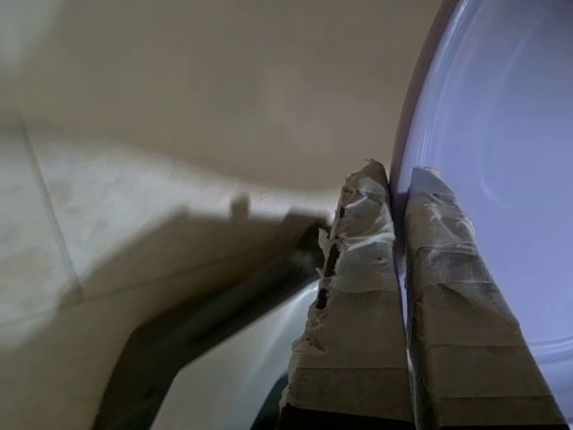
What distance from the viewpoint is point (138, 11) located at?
589 millimetres

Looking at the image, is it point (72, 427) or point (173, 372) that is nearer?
point (173, 372)

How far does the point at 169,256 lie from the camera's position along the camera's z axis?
671 millimetres

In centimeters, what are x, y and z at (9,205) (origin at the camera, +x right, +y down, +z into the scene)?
(-29.7, -1.0, 60.3)

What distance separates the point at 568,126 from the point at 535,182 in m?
0.021

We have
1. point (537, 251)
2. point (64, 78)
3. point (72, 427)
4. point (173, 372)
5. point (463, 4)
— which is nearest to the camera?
point (463, 4)

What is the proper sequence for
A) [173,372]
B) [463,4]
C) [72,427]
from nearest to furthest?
1. [463,4]
2. [173,372]
3. [72,427]

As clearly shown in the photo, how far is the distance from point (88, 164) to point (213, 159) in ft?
0.455

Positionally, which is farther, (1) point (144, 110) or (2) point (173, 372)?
(1) point (144, 110)

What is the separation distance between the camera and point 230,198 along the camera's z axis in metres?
0.678

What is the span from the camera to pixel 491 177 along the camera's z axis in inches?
6.33

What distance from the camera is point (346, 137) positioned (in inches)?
27.67

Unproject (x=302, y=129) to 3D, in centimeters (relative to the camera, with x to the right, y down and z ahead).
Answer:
(2.3, -11.1, 68.2)

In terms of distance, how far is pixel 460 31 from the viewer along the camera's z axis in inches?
5.29

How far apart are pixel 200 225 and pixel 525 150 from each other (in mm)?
546

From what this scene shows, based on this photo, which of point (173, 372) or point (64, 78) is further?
point (64, 78)

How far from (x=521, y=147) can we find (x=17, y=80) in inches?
21.91

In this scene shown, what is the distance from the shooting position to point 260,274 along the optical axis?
506mm

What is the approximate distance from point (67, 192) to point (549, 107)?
0.565 meters

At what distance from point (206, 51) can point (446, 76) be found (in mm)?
523

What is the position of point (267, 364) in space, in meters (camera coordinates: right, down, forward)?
(-0.016, 0.134, 0.474)

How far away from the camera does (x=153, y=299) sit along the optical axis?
0.678m

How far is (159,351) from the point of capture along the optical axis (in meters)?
0.493
